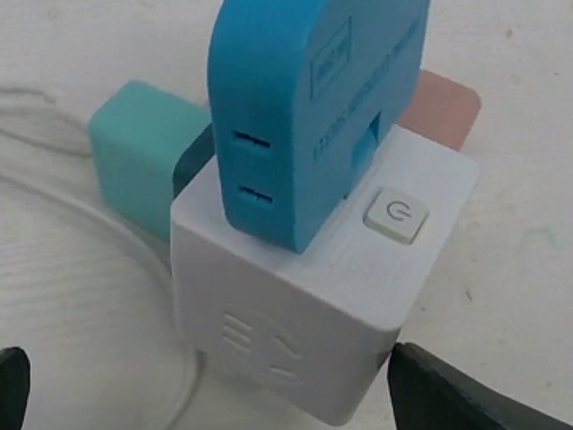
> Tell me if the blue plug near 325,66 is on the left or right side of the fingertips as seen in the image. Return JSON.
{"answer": "right"}
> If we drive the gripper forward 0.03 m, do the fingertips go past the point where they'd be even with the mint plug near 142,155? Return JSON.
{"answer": false}
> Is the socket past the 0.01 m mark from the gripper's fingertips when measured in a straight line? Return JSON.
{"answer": true}
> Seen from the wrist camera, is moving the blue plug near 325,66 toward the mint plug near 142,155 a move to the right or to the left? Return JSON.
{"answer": "left"}
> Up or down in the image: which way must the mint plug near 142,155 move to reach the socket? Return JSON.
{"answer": "down"}
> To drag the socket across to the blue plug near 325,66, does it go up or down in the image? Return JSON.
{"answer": "up"}
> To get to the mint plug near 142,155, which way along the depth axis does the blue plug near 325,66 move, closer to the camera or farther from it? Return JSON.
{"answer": "farther"}
